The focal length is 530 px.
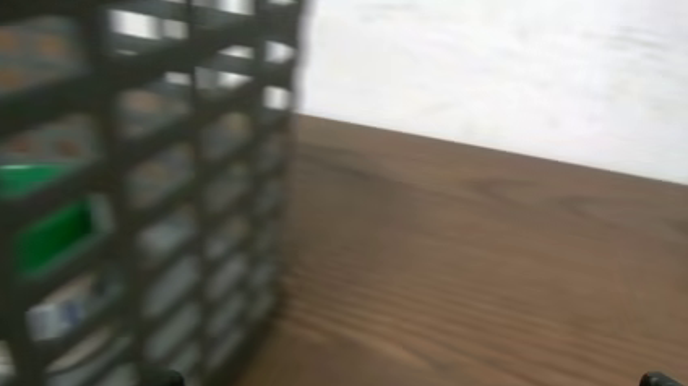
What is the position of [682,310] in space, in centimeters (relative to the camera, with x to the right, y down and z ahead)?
(25.4, 8.8, 36.3)

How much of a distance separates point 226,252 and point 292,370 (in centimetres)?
12.0

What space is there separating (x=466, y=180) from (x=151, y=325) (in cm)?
39.1

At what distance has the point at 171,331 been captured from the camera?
0.670 feet

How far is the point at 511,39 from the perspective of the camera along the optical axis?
54.8cm

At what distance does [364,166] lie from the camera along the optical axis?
1.793ft

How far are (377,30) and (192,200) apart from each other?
452mm

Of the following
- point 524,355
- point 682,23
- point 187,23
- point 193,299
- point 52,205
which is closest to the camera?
point 52,205

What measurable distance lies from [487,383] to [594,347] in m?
0.085

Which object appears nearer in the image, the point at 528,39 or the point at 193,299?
the point at 193,299

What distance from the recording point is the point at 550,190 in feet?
1.689

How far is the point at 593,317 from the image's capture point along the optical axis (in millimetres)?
357

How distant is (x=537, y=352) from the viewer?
0.327m

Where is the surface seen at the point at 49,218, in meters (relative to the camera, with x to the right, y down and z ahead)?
(-0.069, 0.006, 0.132)

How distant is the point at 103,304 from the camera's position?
160 millimetres

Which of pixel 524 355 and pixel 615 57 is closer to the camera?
pixel 524 355

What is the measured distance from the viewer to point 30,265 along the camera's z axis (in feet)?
0.432

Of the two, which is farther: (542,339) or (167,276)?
(542,339)

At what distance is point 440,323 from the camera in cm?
35.0

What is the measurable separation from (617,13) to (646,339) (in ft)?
1.082

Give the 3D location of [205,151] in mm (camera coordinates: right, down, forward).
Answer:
(-47, -14, 188)

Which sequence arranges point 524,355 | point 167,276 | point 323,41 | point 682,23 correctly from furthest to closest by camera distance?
point 323,41, point 682,23, point 524,355, point 167,276

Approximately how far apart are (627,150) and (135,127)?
549 mm
